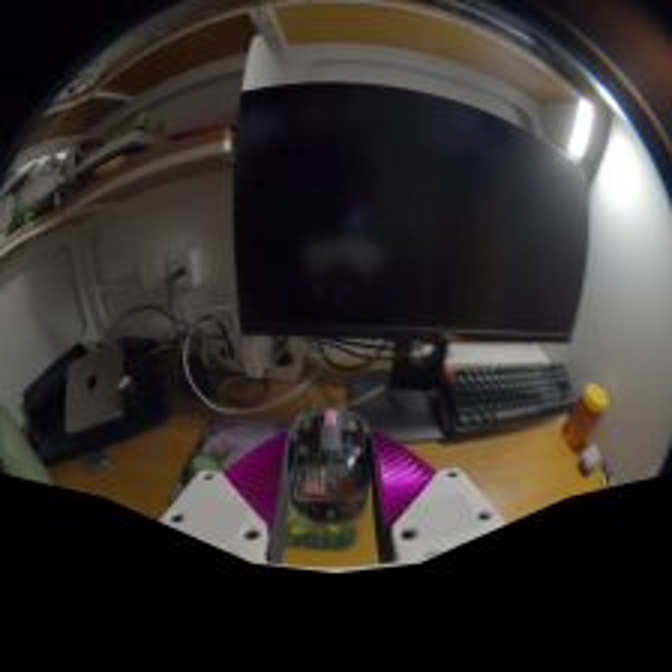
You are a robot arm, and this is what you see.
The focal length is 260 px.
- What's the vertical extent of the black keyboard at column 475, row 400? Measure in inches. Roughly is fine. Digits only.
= 3
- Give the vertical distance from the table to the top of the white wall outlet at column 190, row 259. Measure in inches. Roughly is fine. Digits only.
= 10
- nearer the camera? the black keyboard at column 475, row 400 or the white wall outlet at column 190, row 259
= black keyboard
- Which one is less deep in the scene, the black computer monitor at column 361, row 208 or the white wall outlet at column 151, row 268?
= black computer monitor
